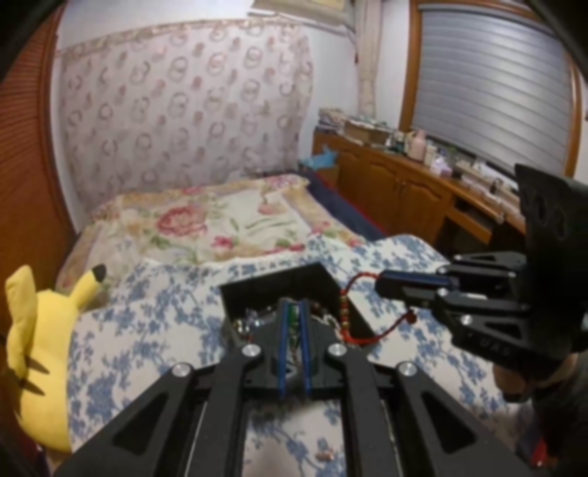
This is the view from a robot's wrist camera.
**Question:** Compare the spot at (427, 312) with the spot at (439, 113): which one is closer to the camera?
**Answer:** the spot at (427, 312)

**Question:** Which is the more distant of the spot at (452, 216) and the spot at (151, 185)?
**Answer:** the spot at (151, 185)

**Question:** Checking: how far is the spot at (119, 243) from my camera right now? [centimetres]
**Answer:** 74.3 cm

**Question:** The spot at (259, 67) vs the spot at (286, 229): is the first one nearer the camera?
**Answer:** no

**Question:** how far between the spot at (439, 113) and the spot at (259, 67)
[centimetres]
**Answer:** 155.1 cm

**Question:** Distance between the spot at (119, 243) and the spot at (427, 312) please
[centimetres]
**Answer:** 104.9 cm

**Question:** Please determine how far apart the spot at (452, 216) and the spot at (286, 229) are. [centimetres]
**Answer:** 98.0 cm

